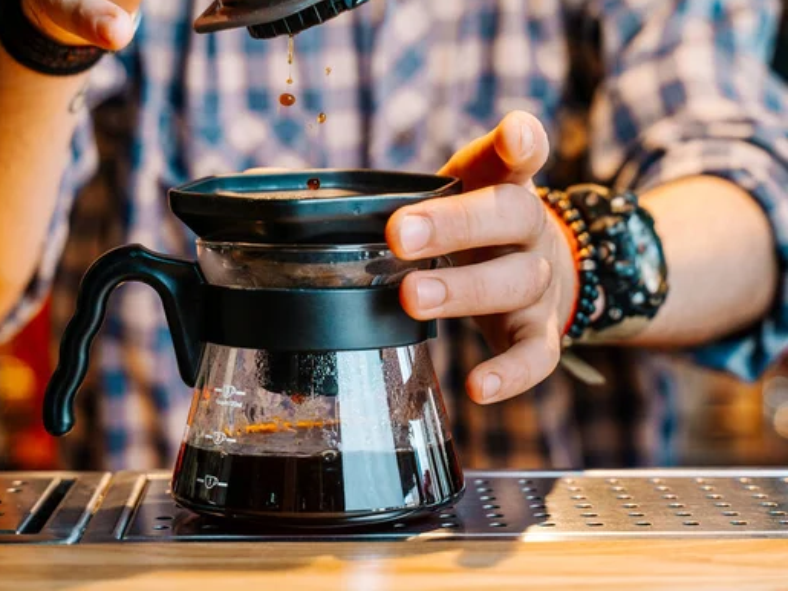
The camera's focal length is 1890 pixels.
1. Any idea how far the point at x=612, y=202 is from the point at x=184, y=140, in centimetres?
29.4
2. How far off is the black coffee in carafe at pixel x=317, y=483 from whoever took this picture, in centimetres?
62.6
3. The black lid at pixel x=302, y=204 to the black beaded bracelet at pixel x=580, y=257, how far, in centimetres?
21.6
